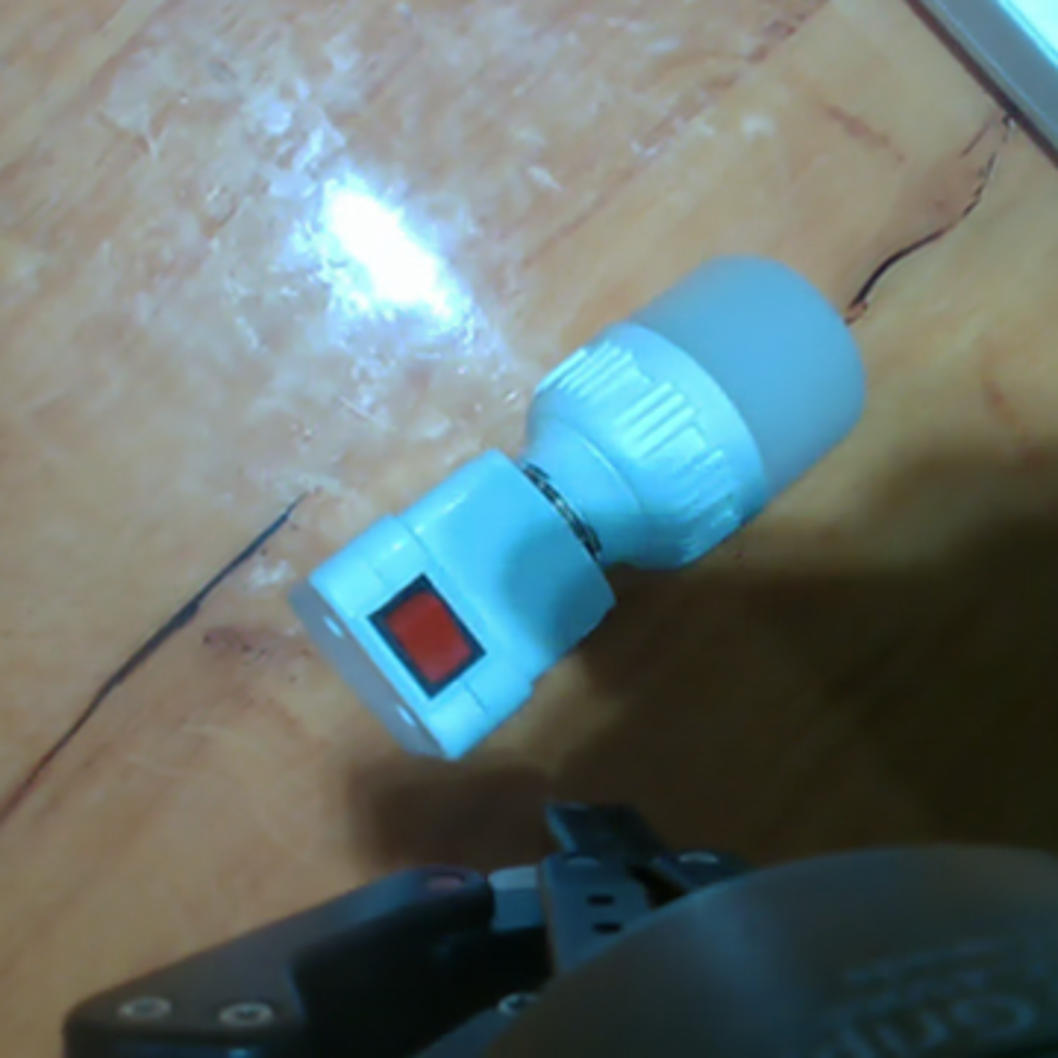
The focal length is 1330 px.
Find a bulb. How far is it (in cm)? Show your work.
Pixel: (689, 412)
Endpoints: (529, 420), (650, 568)
Size in pixels = sqrt((650 - 529)^2 + (568 - 420)^2) = 191 px
Physical size ≈ 3.8 cm
Distance from the camera = focal length * physical size / size in pixels = 1330 * 3.8 / 191 = 26.5 cm
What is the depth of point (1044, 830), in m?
0.308
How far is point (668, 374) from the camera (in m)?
0.252
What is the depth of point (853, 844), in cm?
31.1
